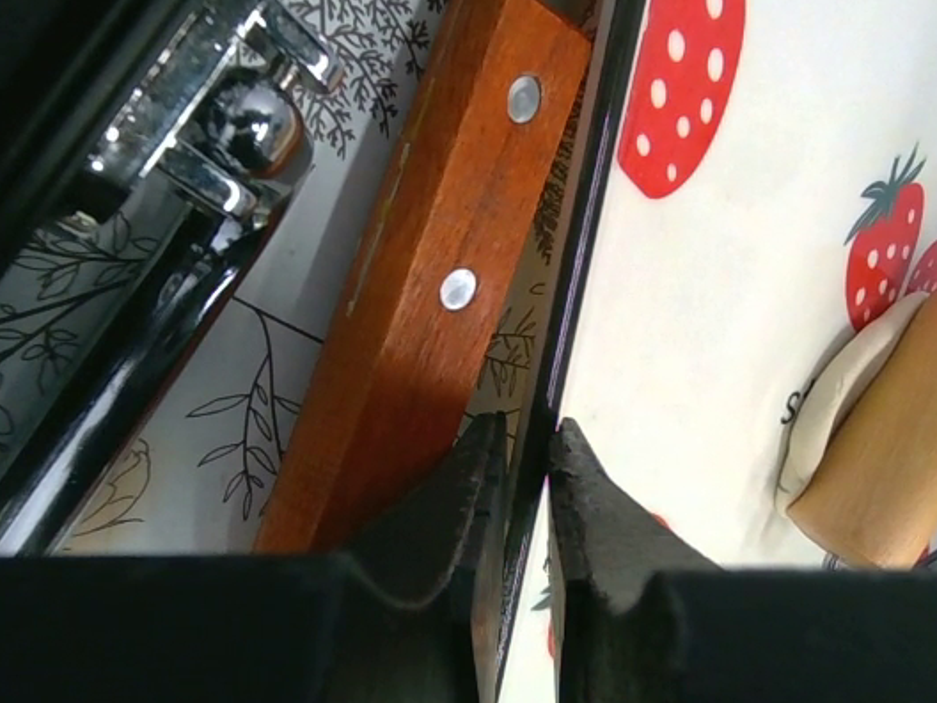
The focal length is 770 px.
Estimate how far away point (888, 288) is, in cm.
26.5
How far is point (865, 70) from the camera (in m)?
0.204
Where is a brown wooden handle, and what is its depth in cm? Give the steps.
Position in the image: (460, 192)
Opposite edges: (358, 254), (502, 306)
Apparent size = sqrt((502 - 358)^2 + (306 - 254)^2) = 153 px
Real size: about 2.4 cm
Distance = focal length * real size / apparent size = 770 * 2.4 / 153 = 12.1 cm
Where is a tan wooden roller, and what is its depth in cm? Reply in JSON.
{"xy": [936, 407], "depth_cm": 24.6}
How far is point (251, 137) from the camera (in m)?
0.070
